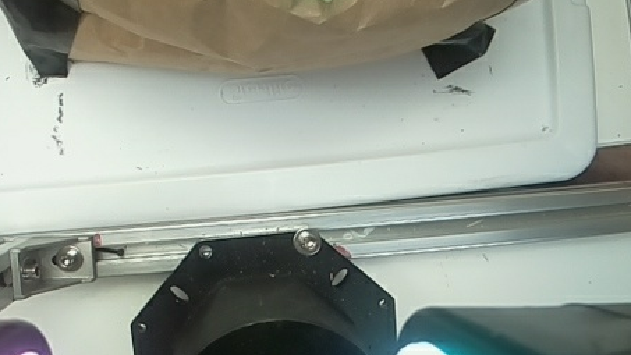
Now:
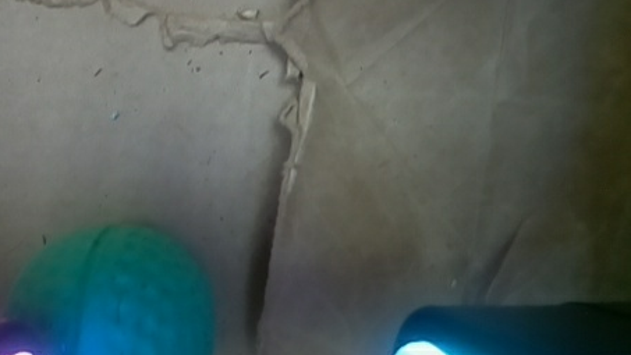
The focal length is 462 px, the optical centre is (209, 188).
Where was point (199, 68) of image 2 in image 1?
out of view
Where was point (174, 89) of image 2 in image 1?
out of view
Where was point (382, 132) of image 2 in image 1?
out of view
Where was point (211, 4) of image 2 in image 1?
out of view
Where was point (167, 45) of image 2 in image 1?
out of view
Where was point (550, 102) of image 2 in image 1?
out of view
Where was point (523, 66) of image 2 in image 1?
out of view
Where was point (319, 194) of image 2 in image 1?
out of view
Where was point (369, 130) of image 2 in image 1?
out of view
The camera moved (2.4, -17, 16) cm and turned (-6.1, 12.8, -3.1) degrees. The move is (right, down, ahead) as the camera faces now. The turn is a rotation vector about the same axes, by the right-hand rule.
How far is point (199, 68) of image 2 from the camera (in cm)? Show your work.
Same point in image 1: out of view, so can't triangulate
Estimated depth ≈ 10.2 cm
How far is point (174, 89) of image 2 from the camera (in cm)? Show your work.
Same point in image 1: out of view, so can't triangulate
Estimated depth ≈ 10.2 cm
